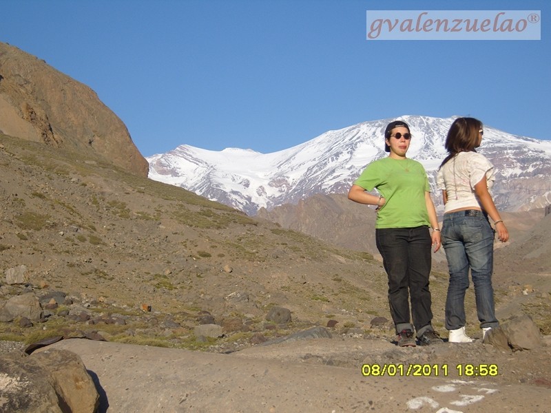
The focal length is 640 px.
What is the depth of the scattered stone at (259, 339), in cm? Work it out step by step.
Edge pixels: (249, 341), (265, 335)
Physical size ≈ 34.0 cm
Size in the image = sqrt((265 - 249)^2 + (341 - 335)^2) = 17 px
Distance from the camera = focal length * physical size / size in the image = 640 * 34.0 / 17 = 1280.0 cm
